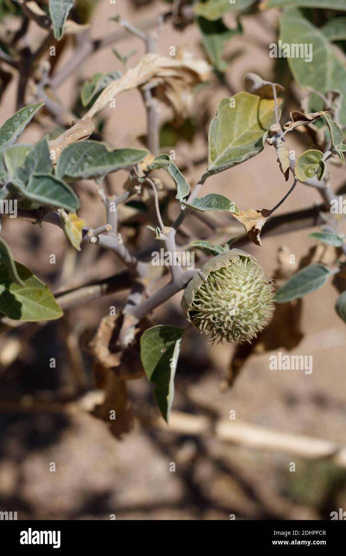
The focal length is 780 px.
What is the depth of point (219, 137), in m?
0.32
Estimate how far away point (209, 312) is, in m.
0.29
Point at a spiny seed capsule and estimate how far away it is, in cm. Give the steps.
Position in the image: (230, 298)
Edges: (204, 331), (256, 261)
Size in pixels = √((256 - 204)² + (331 - 261)²) = 87 px
Real size ≈ 3.2 cm
Depth = focal length · real size / size in pixels = 780 · 3.2 / 87 = 28.7 cm
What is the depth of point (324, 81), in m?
0.39
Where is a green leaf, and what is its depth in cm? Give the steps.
Position in the image: (162, 362)
Edges: (159, 325), (166, 421)
Size in pixels = √((166 - 159)² + (421 - 325)²) = 96 px
Real size ≈ 3.8 cm
Depth = focal length · real size / size in pixels = 780 · 3.8 / 96 = 30.9 cm
